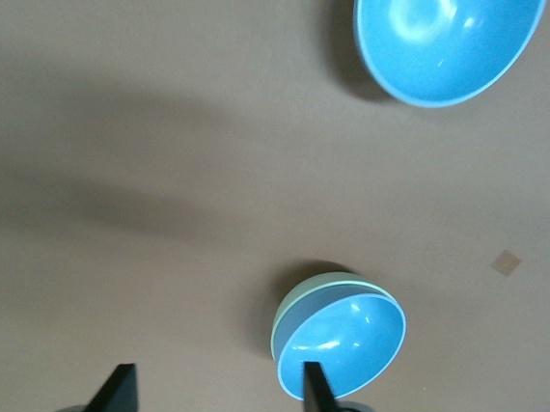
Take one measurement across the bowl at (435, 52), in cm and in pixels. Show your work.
Actual size ≈ 12.0 cm
Edge pixels: (360, 53), (520, 53)
Size in pixels = 520 - 360 = 160 px
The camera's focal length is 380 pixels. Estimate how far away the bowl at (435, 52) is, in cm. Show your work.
Distance from the camera = focal length · actual size / size in pixels = 380 · 12.0 / 160 = 28.5 cm
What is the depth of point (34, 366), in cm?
42.1
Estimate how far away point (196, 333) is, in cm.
42.2
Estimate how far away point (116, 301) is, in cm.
39.6
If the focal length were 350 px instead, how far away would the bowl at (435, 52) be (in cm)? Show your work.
Distance from the camera = focal length · actual size / size in pixels = 350 · 12.0 / 160 = 26.2 cm
